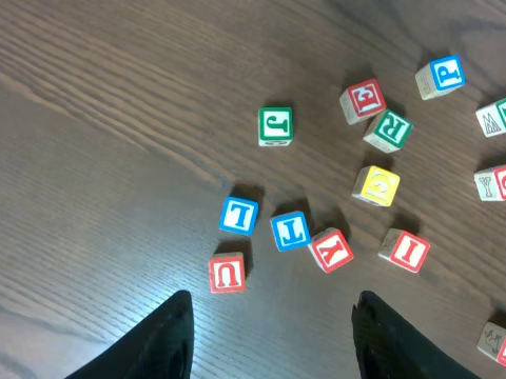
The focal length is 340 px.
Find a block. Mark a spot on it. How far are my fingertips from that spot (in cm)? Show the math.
Where the fingertips would meet: pixel (267, 311), depth ~ 9.5 cm
Block: pixel (375, 188), depth ~ 31.5 cm
Forward = object depth - fingertip depth = 31.5 - 9.5 = 22.0 cm
Right of the fingertips ~ 9.7 cm
Down from the fingertips ~ -3.5 cm
Total distance = sqrt(forward**2 + right**2 + down**2) = sqrt(22.0**2 + 9.7**2 + (-3.5)**2) = 24.3 cm
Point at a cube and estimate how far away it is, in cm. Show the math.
Location: (441, 77)
Opposite edges: (435, 61), (445, 93)
Size in the image = sqrt((445 - 435)**2 + (93 - 61)**2) = 34 px
Real size ~ 3.2 cm
Distance from the camera = focal length * real size / size in the image = 340 * 3.2 / 34 = 32.0 cm
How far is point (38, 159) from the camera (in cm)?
32.5
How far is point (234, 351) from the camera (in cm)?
33.1
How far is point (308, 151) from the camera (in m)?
0.343
